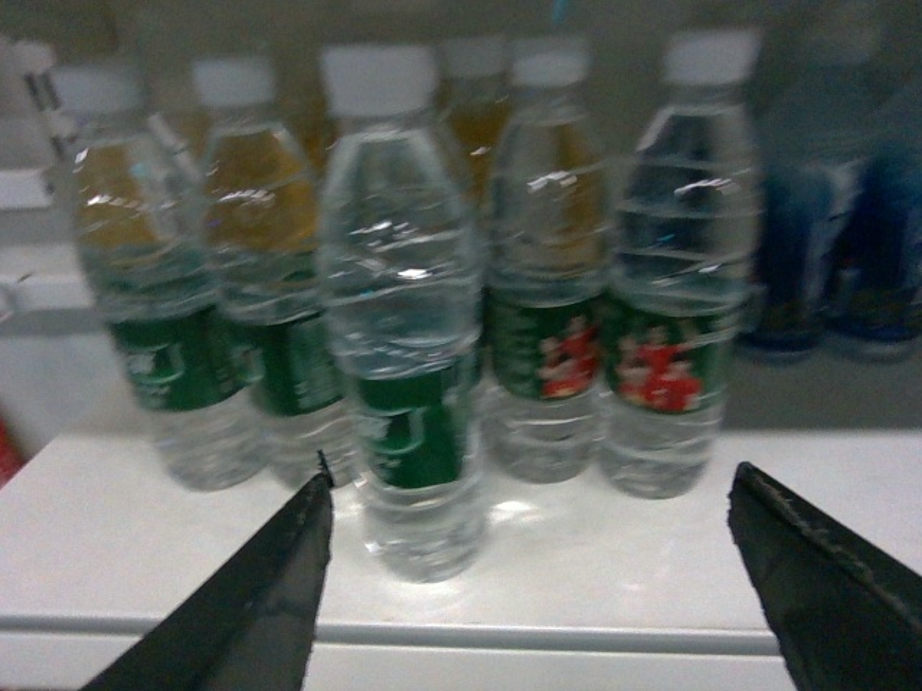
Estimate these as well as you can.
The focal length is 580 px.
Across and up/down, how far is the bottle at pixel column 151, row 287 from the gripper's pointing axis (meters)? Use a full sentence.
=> The alignment correction needed for the bottle at pixel column 151, row 287 in gripper coordinates is 0.163 m left and 0.035 m down.
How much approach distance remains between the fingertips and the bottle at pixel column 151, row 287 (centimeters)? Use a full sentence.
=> For the fingertips to be even with the bottle at pixel column 151, row 287, the arm must advance 17.1 cm.
